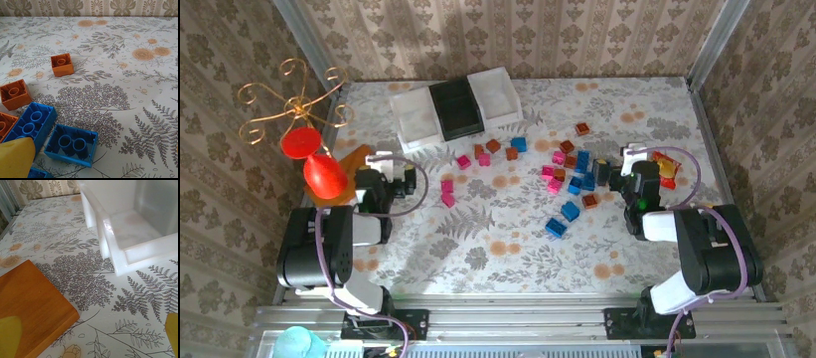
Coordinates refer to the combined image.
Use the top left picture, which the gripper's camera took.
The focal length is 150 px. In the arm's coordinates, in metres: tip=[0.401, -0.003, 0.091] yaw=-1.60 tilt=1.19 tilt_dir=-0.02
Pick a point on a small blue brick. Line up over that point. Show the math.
Small blue brick: pixel (72, 145)
Going straight down, the gripper lands at: (106, 173)
Error right in the image ≈ -0.036 m
Error up in the image ≈ 0.023 m
Image right, in the arm's axes = (cos(yaw), sin(yaw)) = (cos(-1.60), sin(-1.60)) = (-0.029, -1.000)
Image up, in the arm's axes = (-sin(yaw), cos(yaw)) = (1.000, -0.029)
Move = error right × image right + error up × image up = -0.036 × (-0.029, -1.000) + 0.023 × (1.000, -0.029) = (0.024, 0.035) m
Target = tip + move = (0.401, -0.003) + (0.024, 0.035) = (0.425, 0.032) m
Length of the move = √(0.024² + 0.035²) = 0.042 m
Lined up before moving (within 0.02 m)? 0.042 ≥ 0.02, so no
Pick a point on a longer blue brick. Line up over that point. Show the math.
Longer blue brick: pixel (31, 124)
Going straight down, the gripper lands at: (106, 173)
Error right in the image ≈ -0.085 m
Error up in the image ≈ 0.045 m
Image right, in the arm's axes = (cos(yaw), sin(yaw)) = (cos(-1.60), sin(-1.60)) = (-0.029, -1.000)
Image up, in the arm's axes = (-sin(yaw), cos(yaw)) = (1.000, -0.029)
Move = error right × image right + error up × image up = -0.085 × (-0.029, -1.000) + 0.045 × (1.000, -0.029) = (0.047, 0.084) m
Target = tip + move = (0.401, -0.003) + (0.047, 0.084) = (0.448, 0.081) m
Length of the move = √(0.047² + 0.084²) = 0.096 m
Lined up before moving (within 0.02 m)? 0.096 ≥ 0.02, so no
